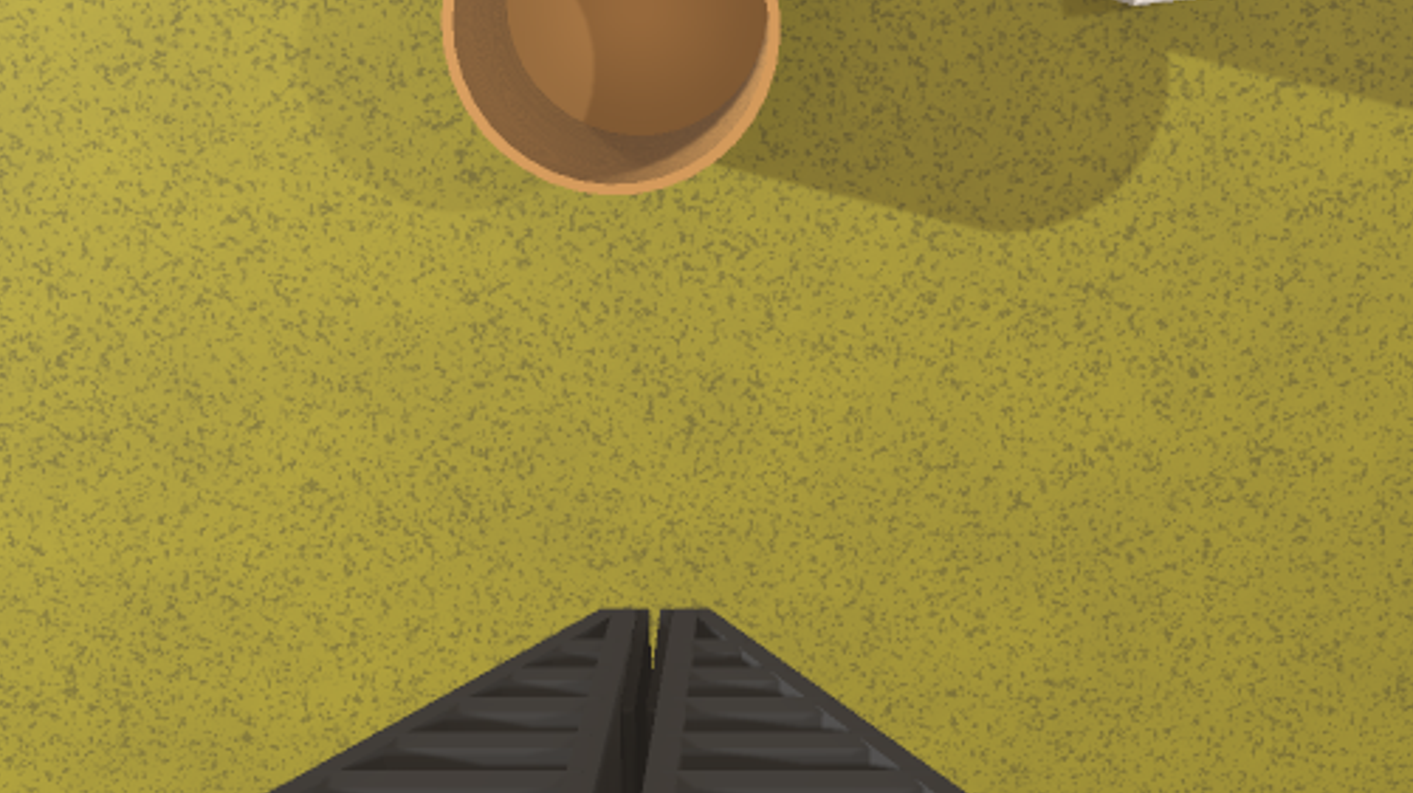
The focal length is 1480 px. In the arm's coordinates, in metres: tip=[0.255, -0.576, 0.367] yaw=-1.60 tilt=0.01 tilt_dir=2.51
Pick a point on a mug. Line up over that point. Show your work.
Mug: pixel (616, 9)
Spot straight below the gripper: (732, 131)
Offset right in the picture ~ -0.037 m
Offset up in the picture ~ 0.040 m
Picture right, in the arm's axes = (cos(yaw), sin(yaw)) = (cos(-1.60), sin(-1.60)) = (-0.029, -1.000)
Picture up, in the arm's axes = (-sin(yaw), cos(yaw)) = (1.000, -0.029)
Move = offset right * picture right + offset up * picture up = -0.037 * (-0.029, -1.000) + 0.040 * (1.000, -0.029) = (0.041, 0.036) m
New position = tip + move = (0.255, -0.576) + (0.041, 0.036) = (0.296, -0.540) m
Length of the move = sqrt(0.041**2 + 0.036**2) = 0.055 m
Lined up before the move (within 0.02 m)? 0.055 >= 0.02, so no
